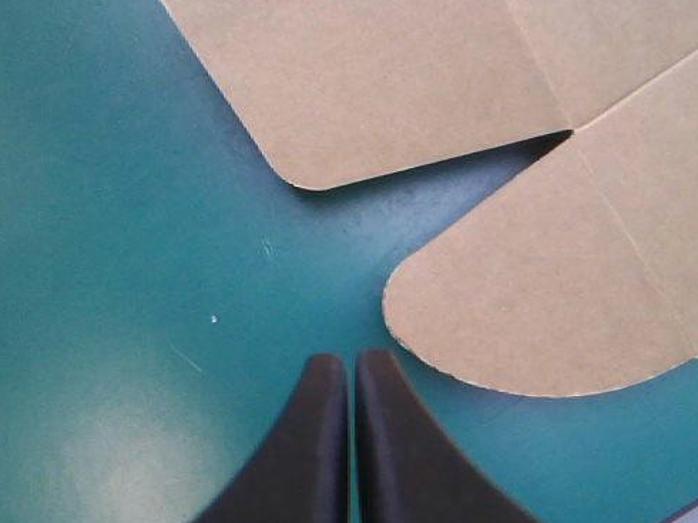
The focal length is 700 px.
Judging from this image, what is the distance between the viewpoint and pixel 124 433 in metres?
0.29

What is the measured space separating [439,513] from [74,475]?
25.5cm

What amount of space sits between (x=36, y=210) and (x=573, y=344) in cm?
22.3

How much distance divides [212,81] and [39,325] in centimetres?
12.3

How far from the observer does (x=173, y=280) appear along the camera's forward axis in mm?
290

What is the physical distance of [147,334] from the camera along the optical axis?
0.950 feet

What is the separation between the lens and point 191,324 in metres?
0.29

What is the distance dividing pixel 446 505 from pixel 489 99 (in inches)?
8.91

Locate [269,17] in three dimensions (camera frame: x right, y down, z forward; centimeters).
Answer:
(-3.1, -9.7, 27.5)

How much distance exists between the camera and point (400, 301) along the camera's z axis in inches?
10.89

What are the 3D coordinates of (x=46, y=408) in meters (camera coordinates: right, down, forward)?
(-0.123, 0.059, 0.291)

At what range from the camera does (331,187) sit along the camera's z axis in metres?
0.28

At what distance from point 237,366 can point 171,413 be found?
1.27 inches

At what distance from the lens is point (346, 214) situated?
28.7 centimetres

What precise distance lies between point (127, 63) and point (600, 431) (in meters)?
0.24

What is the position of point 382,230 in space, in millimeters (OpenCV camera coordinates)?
(14, -13, 286)

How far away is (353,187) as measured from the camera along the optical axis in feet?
0.94

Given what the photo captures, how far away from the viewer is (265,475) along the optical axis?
0.08 metres
